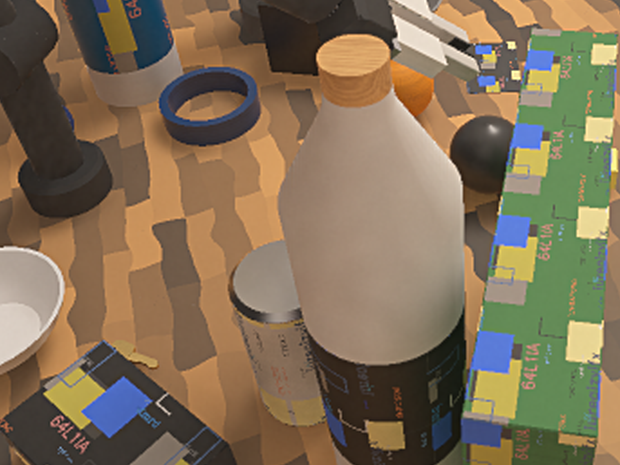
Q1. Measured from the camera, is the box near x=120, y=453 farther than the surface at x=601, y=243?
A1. yep

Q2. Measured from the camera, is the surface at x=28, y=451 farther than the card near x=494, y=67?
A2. nope

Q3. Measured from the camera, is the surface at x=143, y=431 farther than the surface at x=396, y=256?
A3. yep

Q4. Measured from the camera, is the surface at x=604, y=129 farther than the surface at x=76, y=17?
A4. nope

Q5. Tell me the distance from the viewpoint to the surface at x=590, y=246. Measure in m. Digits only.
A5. 0.406

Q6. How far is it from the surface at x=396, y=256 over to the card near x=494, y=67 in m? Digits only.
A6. 0.520

